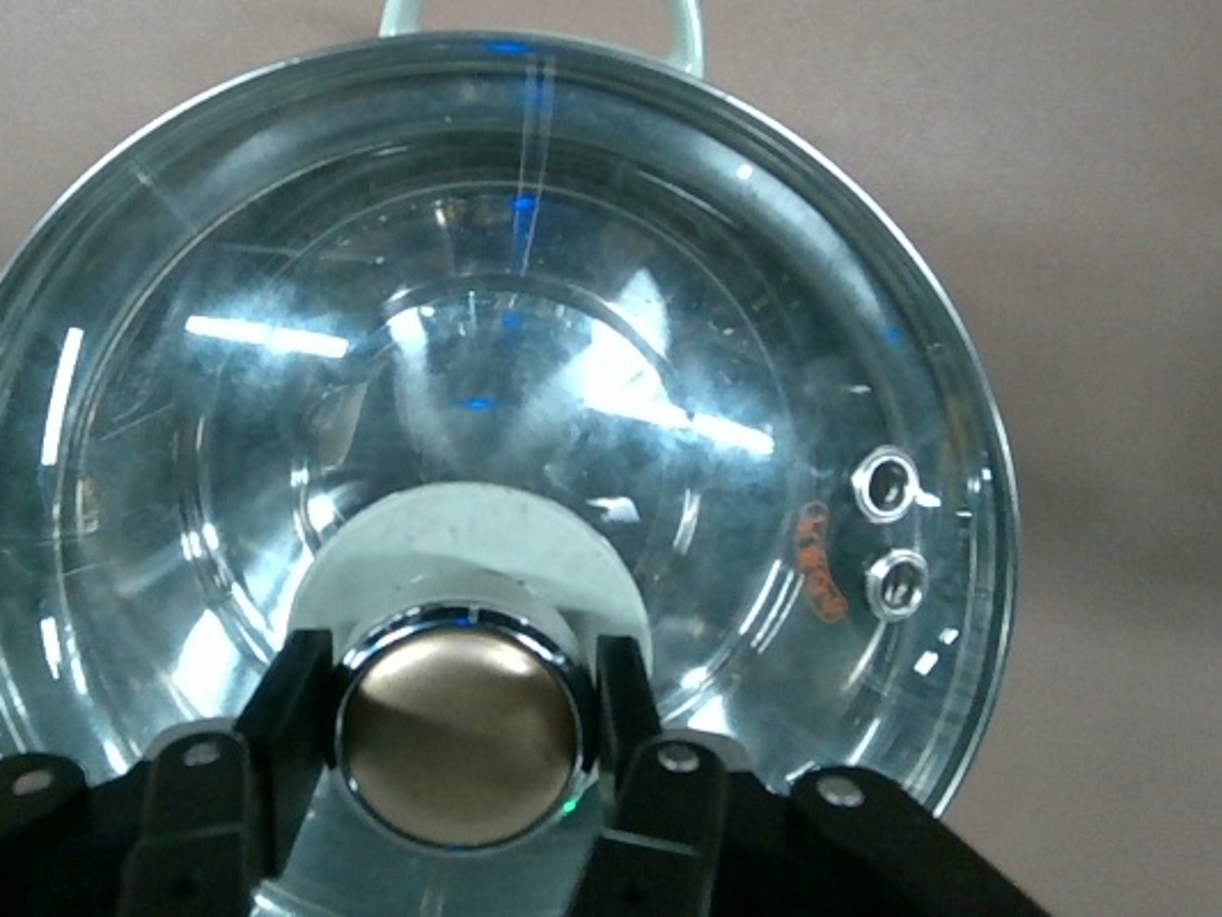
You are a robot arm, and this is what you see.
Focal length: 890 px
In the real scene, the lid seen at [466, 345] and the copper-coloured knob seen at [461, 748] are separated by 93 mm, point to point.
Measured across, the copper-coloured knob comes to 38 mm.
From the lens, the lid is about 206 mm away.
